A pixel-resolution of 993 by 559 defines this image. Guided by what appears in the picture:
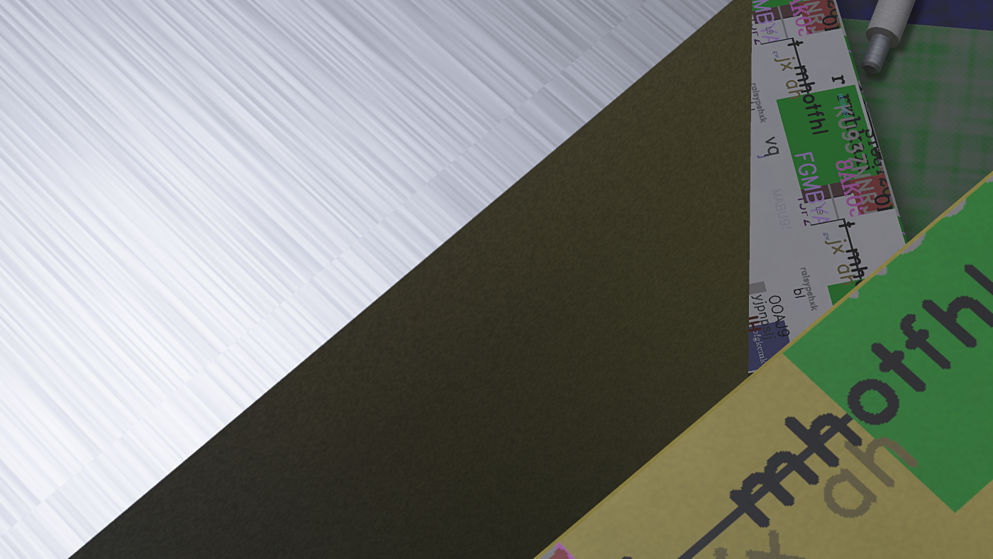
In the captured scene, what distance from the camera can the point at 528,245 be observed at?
0.360 m

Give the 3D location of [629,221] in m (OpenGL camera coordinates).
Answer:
(0.020, 0.009, -0.380)

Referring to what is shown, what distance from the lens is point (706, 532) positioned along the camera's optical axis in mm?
321

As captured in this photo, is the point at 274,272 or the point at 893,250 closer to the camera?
the point at 274,272

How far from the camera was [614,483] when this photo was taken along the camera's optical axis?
44.9 cm

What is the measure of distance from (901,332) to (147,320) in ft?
0.326

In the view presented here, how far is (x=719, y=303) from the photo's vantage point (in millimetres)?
428

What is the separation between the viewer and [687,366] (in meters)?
0.437

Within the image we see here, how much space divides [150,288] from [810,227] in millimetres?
317

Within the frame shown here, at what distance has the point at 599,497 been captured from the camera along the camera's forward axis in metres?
0.448

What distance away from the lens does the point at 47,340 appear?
13.34 inches

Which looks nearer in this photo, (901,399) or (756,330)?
(901,399)

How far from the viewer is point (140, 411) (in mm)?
332

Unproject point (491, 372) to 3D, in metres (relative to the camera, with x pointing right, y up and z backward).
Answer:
(-0.001, -0.014, -0.379)

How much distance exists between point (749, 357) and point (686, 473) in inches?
11.53

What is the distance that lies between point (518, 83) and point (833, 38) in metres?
0.319

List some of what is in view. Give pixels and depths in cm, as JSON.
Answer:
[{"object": "plug", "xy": [885, 31], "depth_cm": 69.3}]

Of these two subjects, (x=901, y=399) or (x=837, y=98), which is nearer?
(x=901, y=399)
